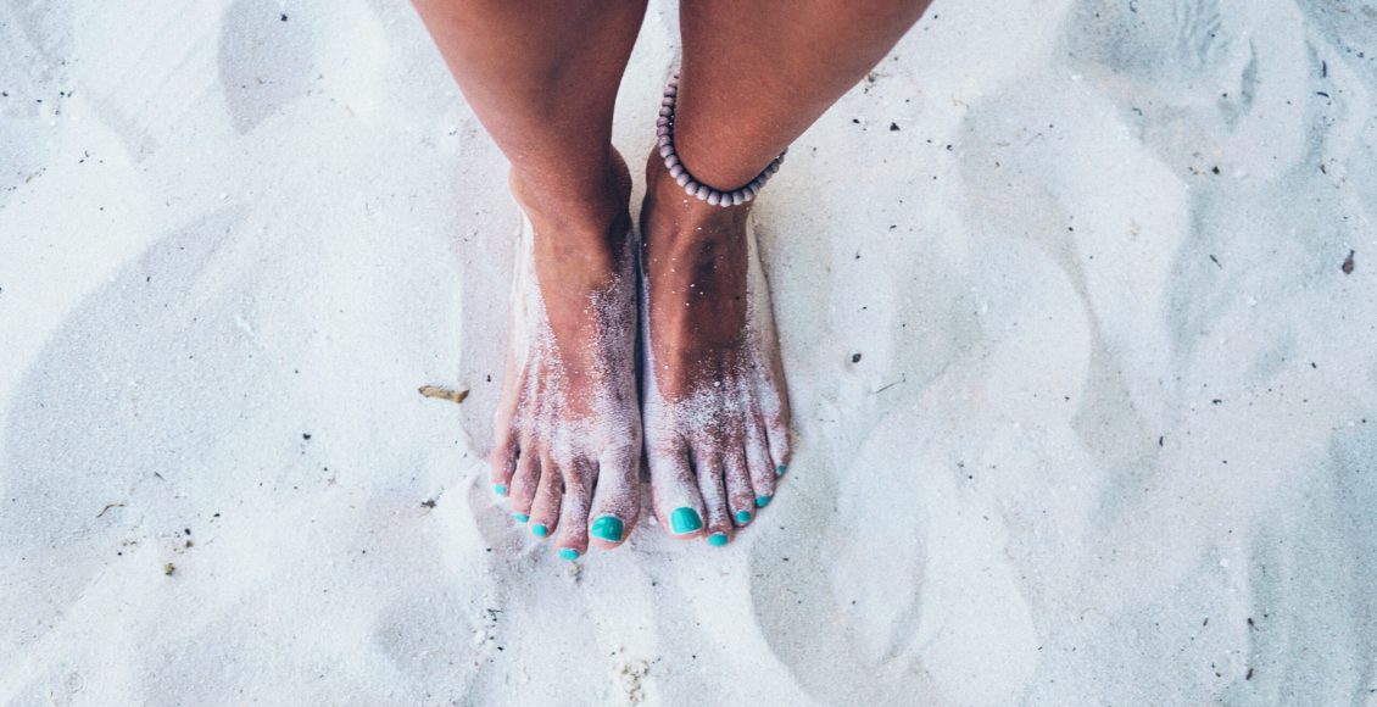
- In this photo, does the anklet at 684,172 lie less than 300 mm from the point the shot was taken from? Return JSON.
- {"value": false}
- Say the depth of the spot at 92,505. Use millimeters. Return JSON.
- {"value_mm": 654}
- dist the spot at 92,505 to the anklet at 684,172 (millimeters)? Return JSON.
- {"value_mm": 398}
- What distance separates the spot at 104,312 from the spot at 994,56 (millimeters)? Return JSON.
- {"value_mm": 585}
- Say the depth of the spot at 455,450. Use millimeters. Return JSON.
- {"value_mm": 674}
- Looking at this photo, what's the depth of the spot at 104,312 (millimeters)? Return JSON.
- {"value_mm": 683}
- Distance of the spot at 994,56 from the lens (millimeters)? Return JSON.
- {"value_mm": 731}
